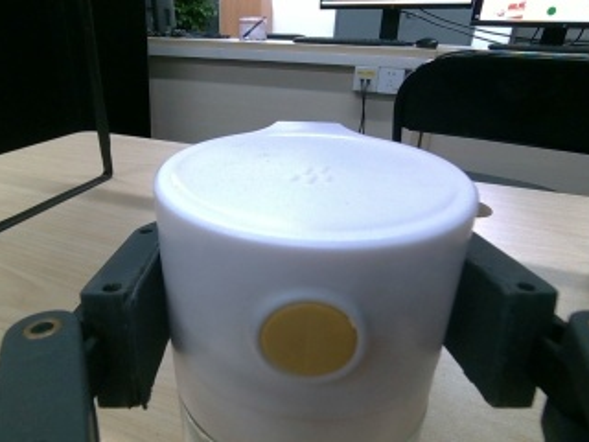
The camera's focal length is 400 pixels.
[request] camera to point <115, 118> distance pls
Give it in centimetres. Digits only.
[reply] 137
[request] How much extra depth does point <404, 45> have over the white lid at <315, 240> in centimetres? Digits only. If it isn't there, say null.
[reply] 142
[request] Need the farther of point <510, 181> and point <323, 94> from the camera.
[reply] point <323, 94>
